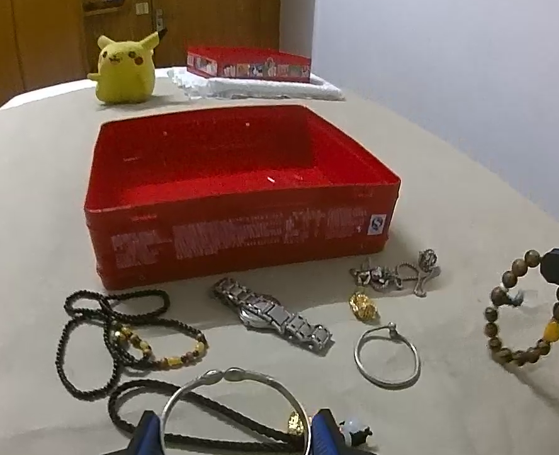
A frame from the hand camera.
Please report how much more distance separates the camera from the point at [345, 83] than from the small red box near [249, 63].
(1) 58.5 cm (2) 118.4 cm (3) 28.9 cm
=> (2)
Estimate the camera's range to the gold charm near [364, 308].
(1) 26.2 cm (2) 14.2 cm
=> (1)
Depth reading at the metal watch near [271, 316]?
(1) 35.7 cm (2) 24.7 cm (3) 17.1 cm (4) 11.9 cm
=> (2)
What's the z-distance of the point at [400, 170] from the camera?
(1) 126.7 cm (2) 33.1 cm (3) 51.8 cm (4) 81.0 cm
=> (3)
